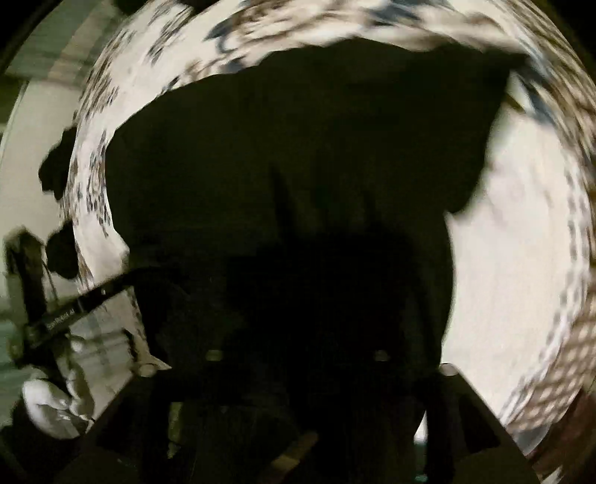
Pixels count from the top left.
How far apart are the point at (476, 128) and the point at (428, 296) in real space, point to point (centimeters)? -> The straight-line distance between the point at (476, 128) and the point at (428, 296) is 13.3 cm.
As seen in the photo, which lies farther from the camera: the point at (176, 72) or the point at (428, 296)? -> Between the point at (176, 72) and the point at (428, 296), the object deeper in the scene is the point at (176, 72).
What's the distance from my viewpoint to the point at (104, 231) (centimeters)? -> The depth of the point at (104, 231) is 33.4 cm.
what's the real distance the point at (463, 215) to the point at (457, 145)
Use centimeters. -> A straight line from the point at (463, 215) to the point at (457, 145) would be 5.2 cm long.
